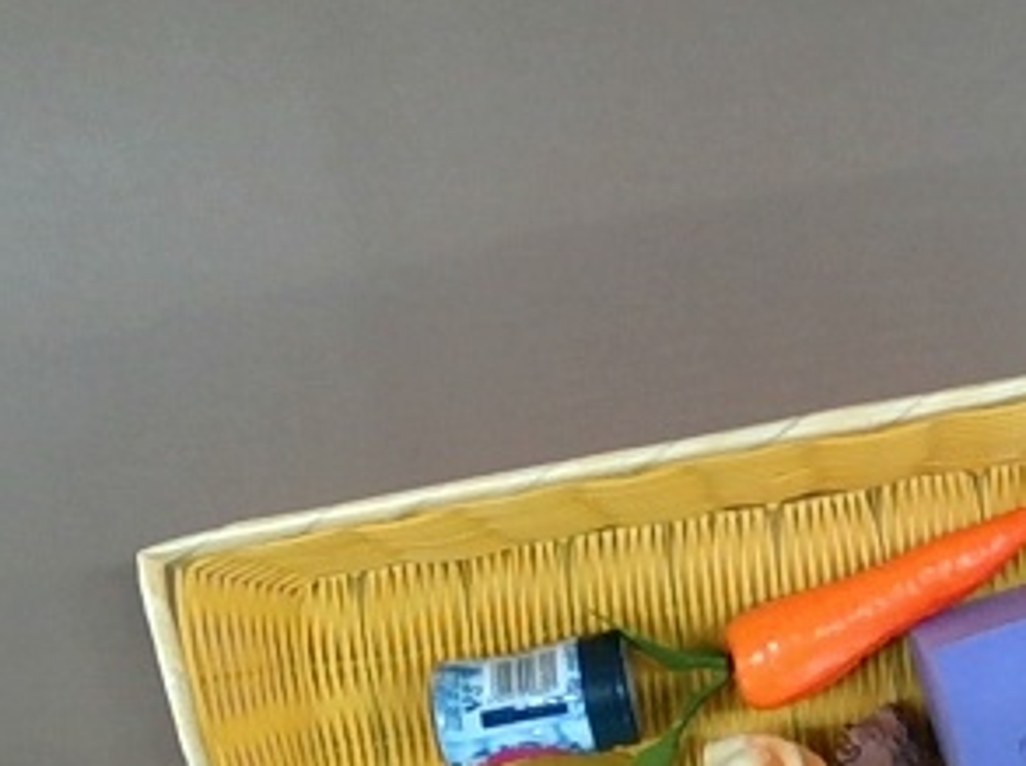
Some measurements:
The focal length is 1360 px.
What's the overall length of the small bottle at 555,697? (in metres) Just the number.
0.079
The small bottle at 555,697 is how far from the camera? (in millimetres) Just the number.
533
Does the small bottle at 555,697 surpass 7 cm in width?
No.
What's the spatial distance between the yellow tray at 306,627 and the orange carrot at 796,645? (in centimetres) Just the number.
20.8
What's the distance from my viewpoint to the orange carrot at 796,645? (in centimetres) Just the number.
53.6
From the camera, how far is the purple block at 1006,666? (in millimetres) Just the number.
519
